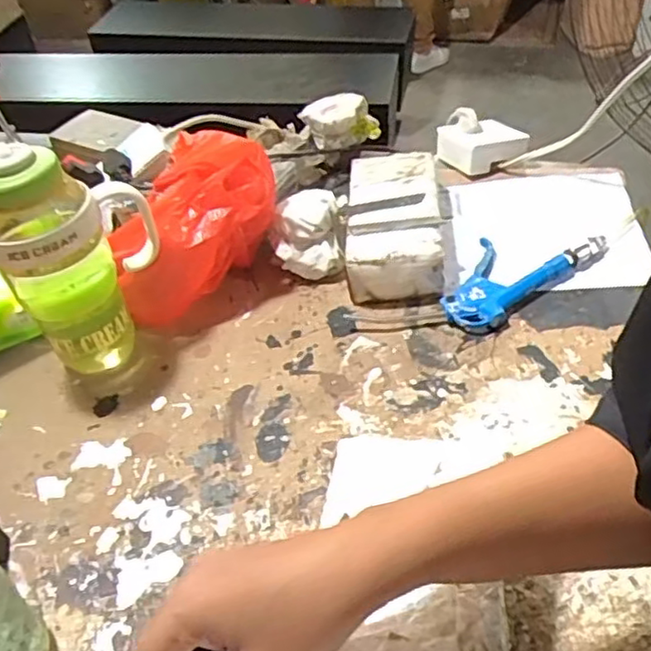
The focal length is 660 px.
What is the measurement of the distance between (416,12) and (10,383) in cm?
183.4

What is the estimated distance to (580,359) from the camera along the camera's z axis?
1.918 feet

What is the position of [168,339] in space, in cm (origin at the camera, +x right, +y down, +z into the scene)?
(-16.4, 1.4, 69.0)

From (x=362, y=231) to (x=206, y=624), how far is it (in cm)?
45.2

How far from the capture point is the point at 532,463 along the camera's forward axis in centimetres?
33.7

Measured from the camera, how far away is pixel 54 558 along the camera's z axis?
0.53 metres

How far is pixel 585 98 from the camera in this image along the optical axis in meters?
2.34

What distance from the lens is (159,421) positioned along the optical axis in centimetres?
61.2

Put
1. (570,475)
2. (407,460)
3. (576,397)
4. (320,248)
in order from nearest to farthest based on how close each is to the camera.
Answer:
(570,475), (407,460), (576,397), (320,248)

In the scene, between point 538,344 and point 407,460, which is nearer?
point 407,460

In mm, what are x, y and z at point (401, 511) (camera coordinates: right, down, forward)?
(36, 89, 316)

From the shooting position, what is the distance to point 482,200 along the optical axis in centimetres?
78.0

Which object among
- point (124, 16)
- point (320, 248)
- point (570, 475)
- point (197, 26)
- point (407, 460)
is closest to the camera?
point (570, 475)

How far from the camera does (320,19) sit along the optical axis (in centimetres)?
192.3

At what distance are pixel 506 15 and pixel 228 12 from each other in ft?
3.30

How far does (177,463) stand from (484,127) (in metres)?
0.55

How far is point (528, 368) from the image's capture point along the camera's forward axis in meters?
0.59

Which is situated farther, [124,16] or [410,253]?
[124,16]

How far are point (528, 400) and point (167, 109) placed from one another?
1166mm

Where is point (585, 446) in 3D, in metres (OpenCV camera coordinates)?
(0.134, 0.062, 0.339)

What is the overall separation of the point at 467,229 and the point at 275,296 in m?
0.23

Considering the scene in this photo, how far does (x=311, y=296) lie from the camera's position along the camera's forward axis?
707mm

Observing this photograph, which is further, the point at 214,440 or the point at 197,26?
the point at 197,26
